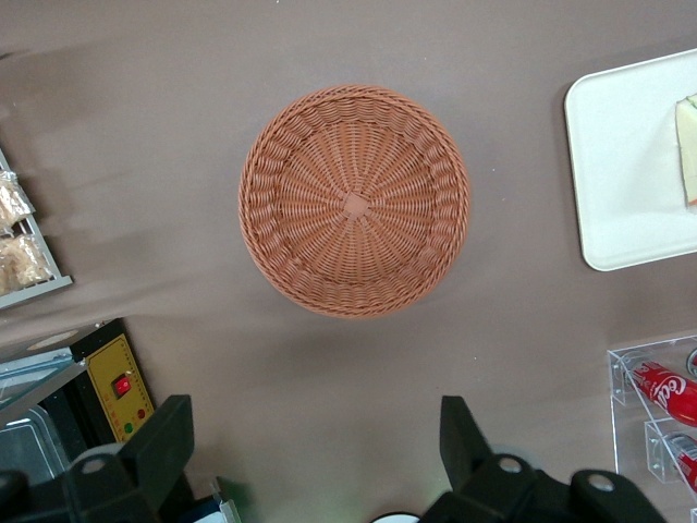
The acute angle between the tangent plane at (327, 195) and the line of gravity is 87 deg.
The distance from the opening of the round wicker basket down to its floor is 4.3 centimetres.
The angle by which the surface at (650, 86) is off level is 1 deg.
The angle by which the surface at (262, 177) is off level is 57 deg.
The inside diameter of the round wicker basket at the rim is 27.1 centimetres.
